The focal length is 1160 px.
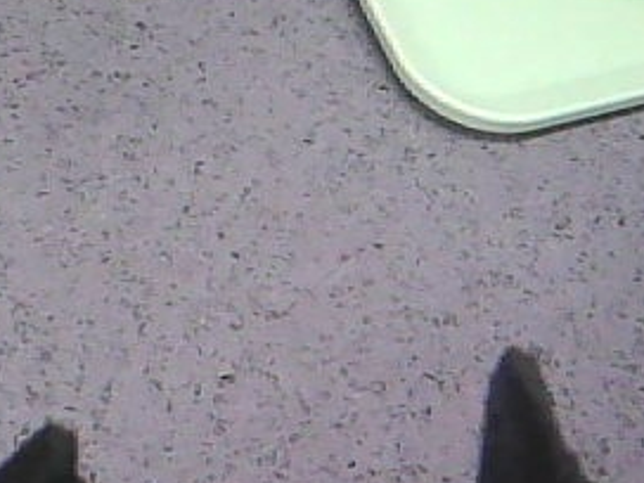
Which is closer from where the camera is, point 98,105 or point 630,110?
point 98,105

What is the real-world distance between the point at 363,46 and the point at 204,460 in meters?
0.15

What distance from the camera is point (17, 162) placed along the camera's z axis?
12.70 inches

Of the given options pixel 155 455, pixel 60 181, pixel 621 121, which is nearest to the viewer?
pixel 155 455

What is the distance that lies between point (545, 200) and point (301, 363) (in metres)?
0.10

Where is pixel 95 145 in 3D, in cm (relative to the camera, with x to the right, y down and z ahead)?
(-6.4, -2.7, 33.0)

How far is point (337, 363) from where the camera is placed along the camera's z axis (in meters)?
0.31

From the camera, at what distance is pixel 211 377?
29.9 centimetres

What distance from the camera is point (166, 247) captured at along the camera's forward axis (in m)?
0.32

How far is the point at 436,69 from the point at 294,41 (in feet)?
0.15

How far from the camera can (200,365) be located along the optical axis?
301 millimetres

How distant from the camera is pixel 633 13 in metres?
0.39

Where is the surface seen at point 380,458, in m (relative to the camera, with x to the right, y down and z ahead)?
(0.015, 0.055, 0.296)

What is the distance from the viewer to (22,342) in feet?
0.97

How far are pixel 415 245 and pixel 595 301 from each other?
0.05 m

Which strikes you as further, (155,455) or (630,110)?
(630,110)

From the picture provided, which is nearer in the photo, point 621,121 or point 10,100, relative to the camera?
point 10,100

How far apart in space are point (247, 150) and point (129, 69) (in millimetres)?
44

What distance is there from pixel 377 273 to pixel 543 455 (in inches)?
8.46

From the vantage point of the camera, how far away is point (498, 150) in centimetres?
35.6

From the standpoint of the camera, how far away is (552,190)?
1.155 ft

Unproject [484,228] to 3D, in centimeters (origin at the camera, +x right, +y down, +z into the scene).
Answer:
(4.7, -0.4, 34.0)

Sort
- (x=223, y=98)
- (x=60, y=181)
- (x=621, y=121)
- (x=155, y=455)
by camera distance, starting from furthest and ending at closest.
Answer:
(x=621, y=121) > (x=223, y=98) > (x=60, y=181) > (x=155, y=455)
